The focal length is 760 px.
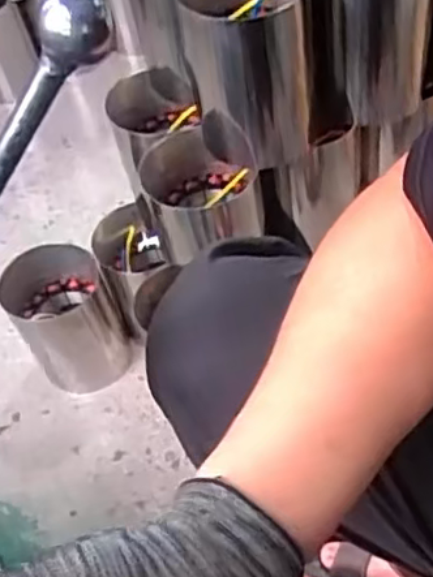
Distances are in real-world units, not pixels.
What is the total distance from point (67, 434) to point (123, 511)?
13.9cm

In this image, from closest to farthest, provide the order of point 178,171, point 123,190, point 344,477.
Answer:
point 344,477 < point 178,171 < point 123,190

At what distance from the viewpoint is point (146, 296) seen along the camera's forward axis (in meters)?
0.943

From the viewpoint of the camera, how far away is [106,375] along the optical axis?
1039mm

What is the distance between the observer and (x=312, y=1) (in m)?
0.695

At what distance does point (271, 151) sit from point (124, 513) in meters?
0.452

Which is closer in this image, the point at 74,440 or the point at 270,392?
the point at 270,392

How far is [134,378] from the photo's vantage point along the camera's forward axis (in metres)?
1.026

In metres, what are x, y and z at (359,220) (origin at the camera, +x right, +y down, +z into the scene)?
(0.082, -0.039, 0.441)

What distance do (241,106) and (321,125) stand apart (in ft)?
0.330

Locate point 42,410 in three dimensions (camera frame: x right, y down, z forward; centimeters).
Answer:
(-22.6, 16.2, 102.1)

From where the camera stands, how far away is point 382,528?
0.487 metres

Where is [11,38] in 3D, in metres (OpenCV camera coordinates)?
(-0.326, -0.398, 1.356)

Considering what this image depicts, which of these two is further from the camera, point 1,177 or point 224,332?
point 224,332

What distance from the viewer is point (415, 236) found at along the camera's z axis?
0.411 m

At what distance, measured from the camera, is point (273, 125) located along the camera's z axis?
803mm

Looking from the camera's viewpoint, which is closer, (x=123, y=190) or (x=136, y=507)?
(x=136, y=507)

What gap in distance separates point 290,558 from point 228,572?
3.5 centimetres

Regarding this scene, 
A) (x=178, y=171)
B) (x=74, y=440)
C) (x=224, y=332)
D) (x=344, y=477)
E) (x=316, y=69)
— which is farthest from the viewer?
(x=74, y=440)

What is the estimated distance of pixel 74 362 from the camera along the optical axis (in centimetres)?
102.4

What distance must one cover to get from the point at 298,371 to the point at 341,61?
0.494 meters

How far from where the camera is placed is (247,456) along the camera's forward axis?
0.343 meters

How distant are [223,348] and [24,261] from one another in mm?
563
